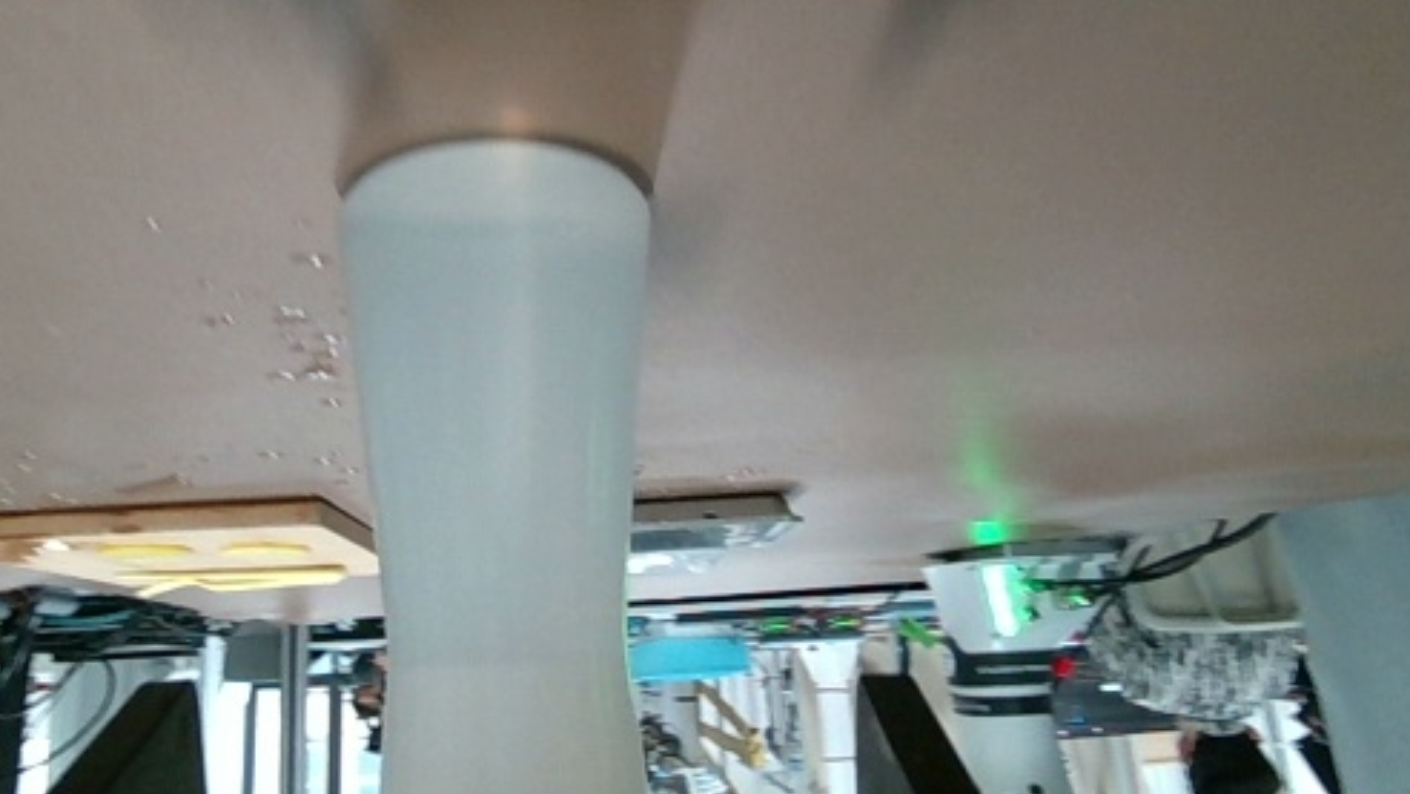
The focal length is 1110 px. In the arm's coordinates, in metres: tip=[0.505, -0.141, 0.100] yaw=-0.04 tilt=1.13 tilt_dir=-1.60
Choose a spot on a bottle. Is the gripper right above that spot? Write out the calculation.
Bottle: pixel (497, 511)
Going straight down, the gripper lands at: (521, 52)
Error right in the image ≈ -0.008 m
Error up in the image ≈ -0.037 m
Image right, in the arm's axes = (cos(yaw), sin(yaw)) = (cos(-0.04), sin(-0.04)) = (0.999, -0.040)
Image up, in the arm's axes = (-sin(yaw), cos(yaw)) = (0.040, 0.999)
Move = error right · image right + error up · image up = -0.008 · (0.999, -0.040) + (-0.037) · (0.040, 0.999) = (-0.009, -0.037) m
New position = tip + move = (0.505, -0.141) + (-0.009, -0.037) = (0.496, -0.178) m
Distance to move = √((-0.009)² + (-0.037)²) = 0.038 m
Lined up (within 0.02 m)? 0.038 ≥ 0.02, so no
